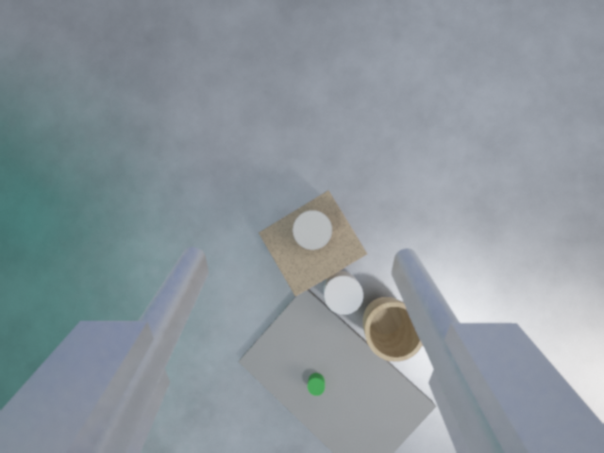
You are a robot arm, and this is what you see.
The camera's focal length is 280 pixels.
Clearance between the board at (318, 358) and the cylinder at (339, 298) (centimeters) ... 0.6 cm
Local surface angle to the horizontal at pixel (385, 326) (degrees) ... 0 degrees
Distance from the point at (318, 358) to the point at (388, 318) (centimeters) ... 7.7 cm
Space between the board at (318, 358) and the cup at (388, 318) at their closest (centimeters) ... 0.8 cm
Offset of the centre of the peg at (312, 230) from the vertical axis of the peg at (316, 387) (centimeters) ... 14.2 cm
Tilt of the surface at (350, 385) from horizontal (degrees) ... 0 degrees
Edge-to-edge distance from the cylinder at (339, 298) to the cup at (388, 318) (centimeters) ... 0.9 cm
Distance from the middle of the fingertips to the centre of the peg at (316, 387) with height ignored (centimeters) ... 12.5 cm
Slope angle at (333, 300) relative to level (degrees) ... 0 degrees
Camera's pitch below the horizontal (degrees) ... 85 degrees
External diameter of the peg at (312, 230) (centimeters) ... 2.8 cm
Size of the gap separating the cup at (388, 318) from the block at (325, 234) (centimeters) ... 4.5 cm
